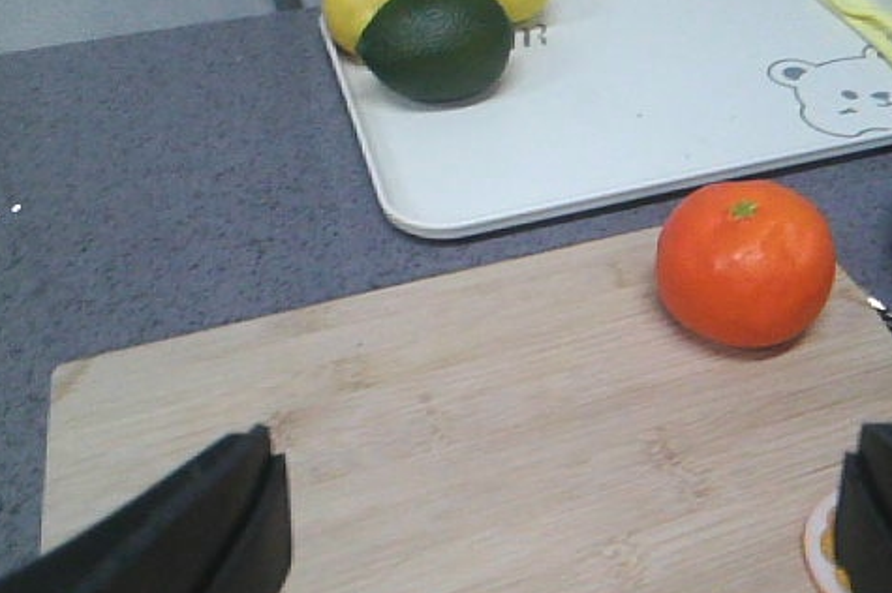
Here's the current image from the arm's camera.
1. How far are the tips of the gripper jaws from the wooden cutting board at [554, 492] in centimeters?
About 21.0cm.
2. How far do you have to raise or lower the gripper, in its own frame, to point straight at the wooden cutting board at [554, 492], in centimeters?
11.2cm down.
